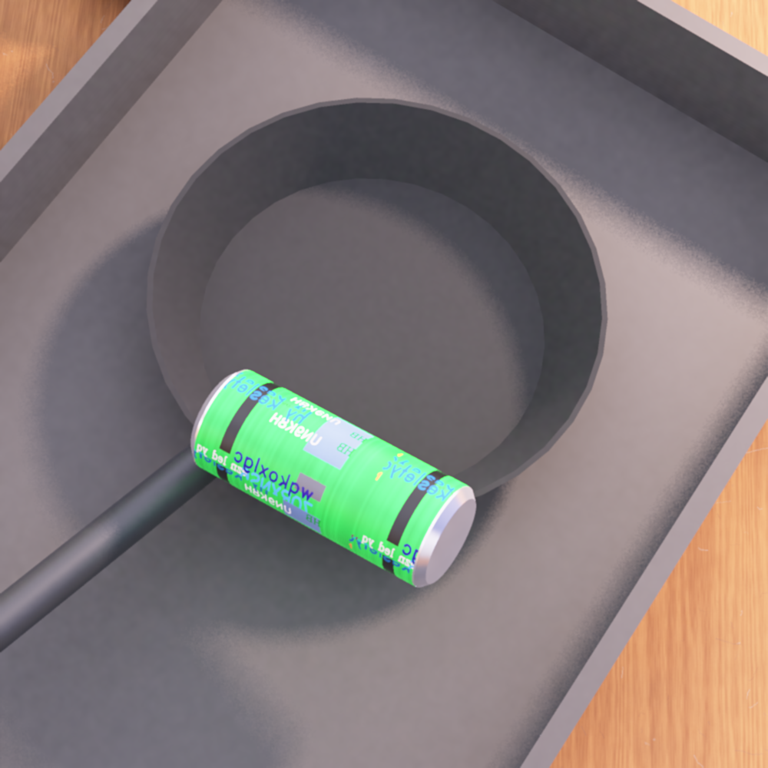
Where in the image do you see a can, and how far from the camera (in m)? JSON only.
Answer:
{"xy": [333, 477], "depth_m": 0.932}

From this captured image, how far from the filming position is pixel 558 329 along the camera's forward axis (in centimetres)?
107.5

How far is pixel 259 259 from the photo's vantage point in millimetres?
1089

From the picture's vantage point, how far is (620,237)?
1117mm

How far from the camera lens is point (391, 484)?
926 millimetres

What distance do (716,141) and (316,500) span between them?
1.187 feet

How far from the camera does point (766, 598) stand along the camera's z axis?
1042 mm

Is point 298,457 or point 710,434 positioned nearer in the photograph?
point 298,457

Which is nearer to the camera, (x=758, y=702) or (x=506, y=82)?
(x=758, y=702)

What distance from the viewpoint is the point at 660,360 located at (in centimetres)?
108.8

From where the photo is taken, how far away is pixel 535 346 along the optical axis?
1.08m

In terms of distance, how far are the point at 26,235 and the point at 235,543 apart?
0.21m

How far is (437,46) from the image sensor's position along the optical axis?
115.8 cm

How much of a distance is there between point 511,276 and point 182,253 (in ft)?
0.59

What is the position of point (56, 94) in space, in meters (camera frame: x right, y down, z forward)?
(-0.170, -0.150, 1.042)

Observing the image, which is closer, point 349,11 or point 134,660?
point 134,660

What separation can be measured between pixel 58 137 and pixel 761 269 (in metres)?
0.39

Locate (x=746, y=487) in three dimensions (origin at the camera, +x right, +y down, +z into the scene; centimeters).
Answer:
(19.2, 5.5, 106.6)
